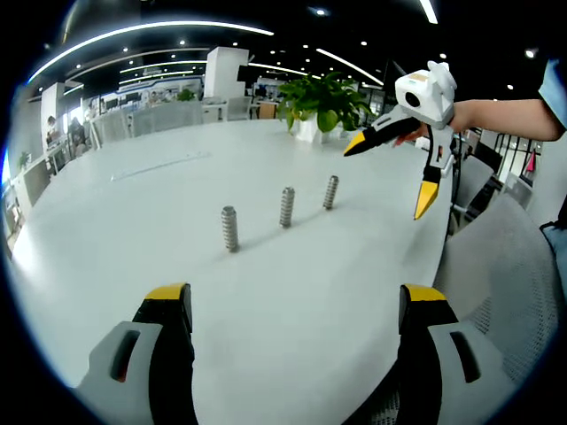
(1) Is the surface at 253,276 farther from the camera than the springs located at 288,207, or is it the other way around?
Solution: springs located at 288,207
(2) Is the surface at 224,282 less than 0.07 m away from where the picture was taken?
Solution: No
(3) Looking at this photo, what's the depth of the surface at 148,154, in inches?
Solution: 18.3
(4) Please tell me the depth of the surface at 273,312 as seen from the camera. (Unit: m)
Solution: 0.151
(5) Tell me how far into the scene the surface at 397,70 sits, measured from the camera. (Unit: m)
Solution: 1.240
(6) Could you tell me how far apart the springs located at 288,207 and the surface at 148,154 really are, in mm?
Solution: 545
